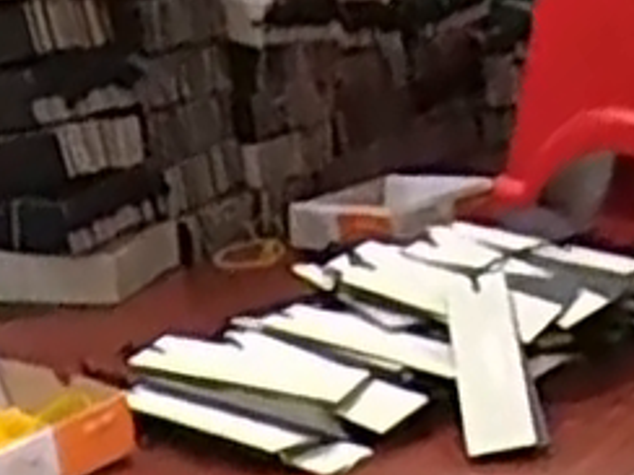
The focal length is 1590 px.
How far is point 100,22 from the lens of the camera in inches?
42.61

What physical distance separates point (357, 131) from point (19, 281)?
1.139ft

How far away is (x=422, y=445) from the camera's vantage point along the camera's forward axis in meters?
0.77

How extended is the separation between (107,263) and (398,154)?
366mm

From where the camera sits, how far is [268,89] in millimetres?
1205

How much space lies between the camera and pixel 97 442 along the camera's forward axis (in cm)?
78.2

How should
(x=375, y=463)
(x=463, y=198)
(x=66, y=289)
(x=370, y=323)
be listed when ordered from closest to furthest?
1. (x=375, y=463)
2. (x=370, y=323)
3. (x=66, y=289)
4. (x=463, y=198)

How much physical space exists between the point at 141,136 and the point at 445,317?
0.35 m

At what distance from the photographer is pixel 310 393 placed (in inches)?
31.54

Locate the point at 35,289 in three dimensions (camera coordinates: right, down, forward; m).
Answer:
(-0.187, 0.035, 1.067)

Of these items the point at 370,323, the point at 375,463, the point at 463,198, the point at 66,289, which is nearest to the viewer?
the point at 375,463

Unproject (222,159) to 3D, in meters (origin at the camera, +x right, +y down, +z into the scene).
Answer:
(-0.069, -0.057, 1.177)

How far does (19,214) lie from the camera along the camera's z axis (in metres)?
1.06

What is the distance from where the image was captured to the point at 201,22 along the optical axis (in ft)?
3.76

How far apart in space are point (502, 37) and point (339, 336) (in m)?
0.61

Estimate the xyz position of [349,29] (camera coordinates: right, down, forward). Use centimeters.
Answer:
(2.6, -16.7, 128.6)

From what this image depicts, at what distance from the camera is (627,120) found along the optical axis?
1.15 metres

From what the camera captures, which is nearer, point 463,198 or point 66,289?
point 66,289

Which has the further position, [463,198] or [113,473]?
[463,198]

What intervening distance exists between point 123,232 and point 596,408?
1.346ft

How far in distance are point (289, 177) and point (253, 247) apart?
3.35 inches

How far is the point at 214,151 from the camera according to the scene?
1.17 m
